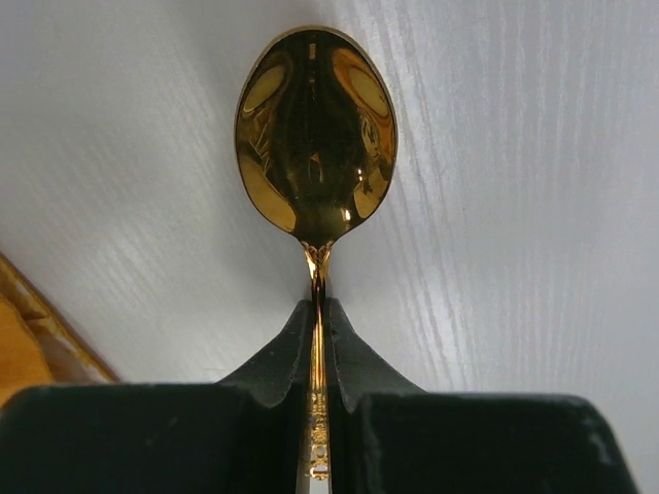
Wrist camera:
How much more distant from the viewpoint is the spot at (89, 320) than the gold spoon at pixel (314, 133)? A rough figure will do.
4 centimetres

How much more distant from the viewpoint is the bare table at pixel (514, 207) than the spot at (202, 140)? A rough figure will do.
2 centimetres

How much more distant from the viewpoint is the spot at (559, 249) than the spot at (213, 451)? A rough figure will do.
12 centimetres

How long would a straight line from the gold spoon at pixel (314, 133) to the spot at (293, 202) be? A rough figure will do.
2 centimetres

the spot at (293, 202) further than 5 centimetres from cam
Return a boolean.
true

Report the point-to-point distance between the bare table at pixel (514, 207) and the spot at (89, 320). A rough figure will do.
16 centimetres

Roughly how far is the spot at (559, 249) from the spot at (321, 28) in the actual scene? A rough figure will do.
12 centimetres

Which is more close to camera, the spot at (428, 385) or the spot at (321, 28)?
the spot at (321, 28)

